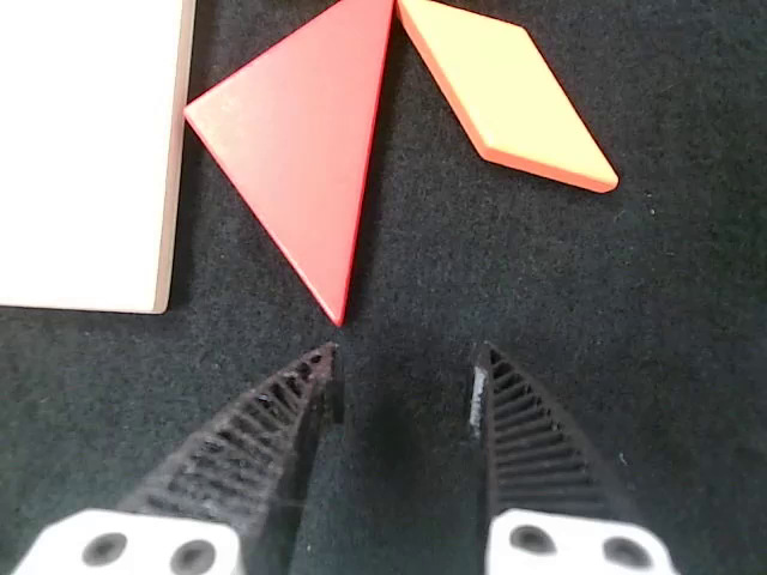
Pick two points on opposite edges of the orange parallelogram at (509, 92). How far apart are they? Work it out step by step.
Real span ≈ 2.8 cm
Opposite edges: (462, 122), (548, 68)
Span in the image = √((548 - 462)² + (122 - 68)²) = 102 px
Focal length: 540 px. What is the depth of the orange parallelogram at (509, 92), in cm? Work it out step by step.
Distance from the camera = focal length × real span / span in the image = 540 × 2.8 / 102 = 14.8 cm
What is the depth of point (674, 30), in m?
0.156
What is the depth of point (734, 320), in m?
0.151
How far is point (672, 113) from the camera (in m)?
0.155
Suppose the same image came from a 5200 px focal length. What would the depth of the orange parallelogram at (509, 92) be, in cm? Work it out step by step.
Distance from the camera = focal length × real span / span in the image = 5200 × 2.8 / 102 = 142.7 cm
